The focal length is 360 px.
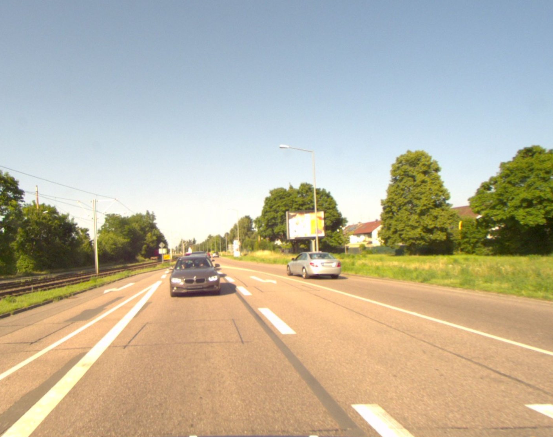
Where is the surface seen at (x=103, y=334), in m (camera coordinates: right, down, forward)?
(-3.76, 2.50, 6.96)

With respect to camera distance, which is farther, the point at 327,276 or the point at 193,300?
the point at 327,276

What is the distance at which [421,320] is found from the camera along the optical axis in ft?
29.0

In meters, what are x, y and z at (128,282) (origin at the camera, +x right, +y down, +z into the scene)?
(-9.34, 3.97, 20.75)

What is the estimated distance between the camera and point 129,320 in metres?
8.36

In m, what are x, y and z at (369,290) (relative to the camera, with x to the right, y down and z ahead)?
(3.38, 2.84, 14.82)

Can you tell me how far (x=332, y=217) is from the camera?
73.3 meters

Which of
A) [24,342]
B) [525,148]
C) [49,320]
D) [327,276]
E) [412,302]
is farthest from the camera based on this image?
[525,148]

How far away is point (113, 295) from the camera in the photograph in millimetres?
14336

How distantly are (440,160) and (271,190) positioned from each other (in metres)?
34.3

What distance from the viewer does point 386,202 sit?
55.5 m

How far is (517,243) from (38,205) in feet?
196

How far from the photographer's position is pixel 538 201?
43.2 meters

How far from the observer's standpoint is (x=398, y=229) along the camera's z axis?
184 ft

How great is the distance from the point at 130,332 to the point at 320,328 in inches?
158

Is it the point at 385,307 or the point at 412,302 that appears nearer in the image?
the point at 385,307

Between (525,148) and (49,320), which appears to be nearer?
(49,320)

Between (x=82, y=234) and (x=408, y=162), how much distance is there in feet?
167

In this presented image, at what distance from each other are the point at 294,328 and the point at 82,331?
4815 mm

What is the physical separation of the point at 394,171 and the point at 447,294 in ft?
149

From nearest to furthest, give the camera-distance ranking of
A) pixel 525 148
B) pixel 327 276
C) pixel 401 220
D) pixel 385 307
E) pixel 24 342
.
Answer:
pixel 24 342 → pixel 385 307 → pixel 327 276 → pixel 525 148 → pixel 401 220

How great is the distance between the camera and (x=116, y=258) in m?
68.8

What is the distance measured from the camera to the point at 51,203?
139 ft
